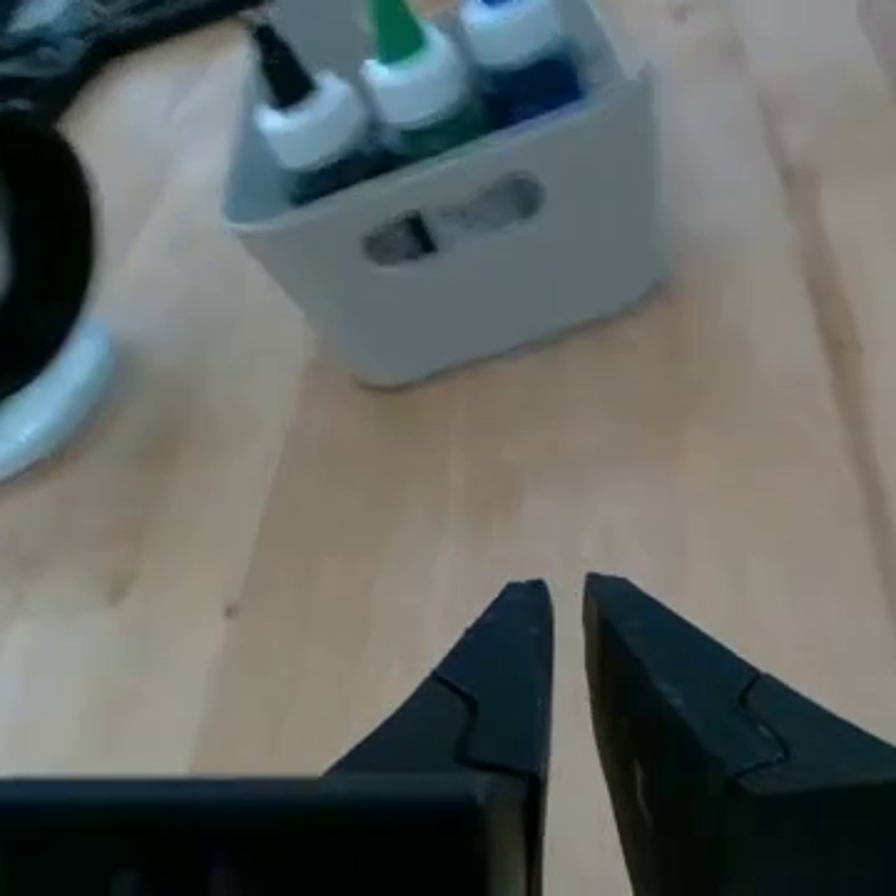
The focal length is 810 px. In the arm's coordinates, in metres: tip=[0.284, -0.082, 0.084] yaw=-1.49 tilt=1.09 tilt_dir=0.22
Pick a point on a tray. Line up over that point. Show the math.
Tray: at (441, 262)
Going straight down, the gripper lands at: (643, 819)
Error right in the image ~ -0.036 m
Error up in the image ~ 0.153 m
Image right, in the arm's axes = (cos(yaw), sin(yaw)) = (cos(-1.49), sin(-1.49)) = (0.081, -0.997)
Image up, in the arm's axes = (-sin(yaw), cos(yaw)) = (0.997, 0.081)
Move = error right * image right + error up * image up = -0.036 * (0.081, -0.997) + 0.153 * (0.997, 0.081) = (0.150, 0.048) m
Target = tip + move = (0.284, -0.082) + (0.150, 0.048) = (0.434, -0.034) m
Length of the move = sqrt(0.150**2 + 0.048**2) = 0.157 m
Lined up to begin with (within 0.02 m)? 0.157 >= 0.02, so no
